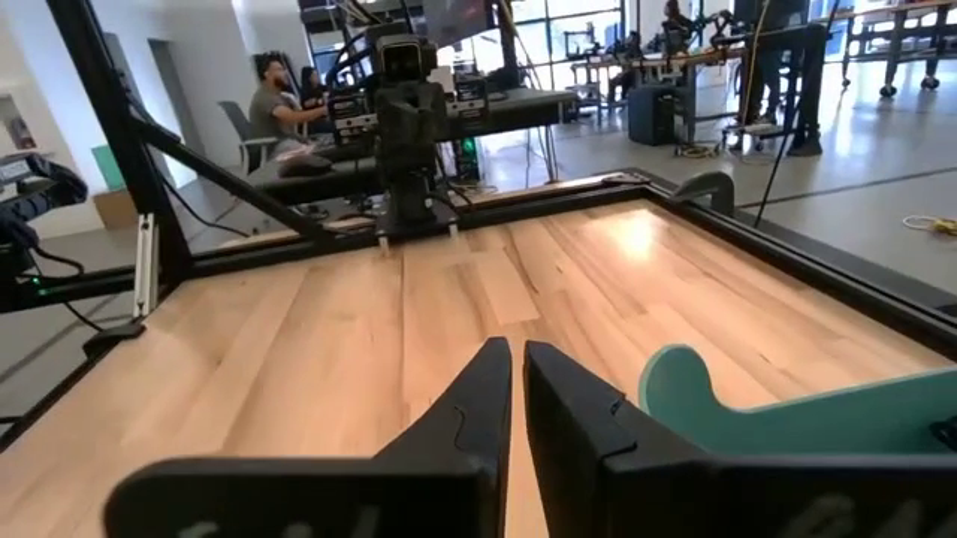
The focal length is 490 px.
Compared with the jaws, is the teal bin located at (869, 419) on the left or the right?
That's right.
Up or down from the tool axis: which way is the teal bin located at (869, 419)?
Go down.
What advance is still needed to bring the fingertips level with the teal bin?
9.7 centimetres along the approach axis.
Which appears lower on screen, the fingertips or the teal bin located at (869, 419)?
In the camera image, the teal bin located at (869, 419) appears lower than the fingertips.
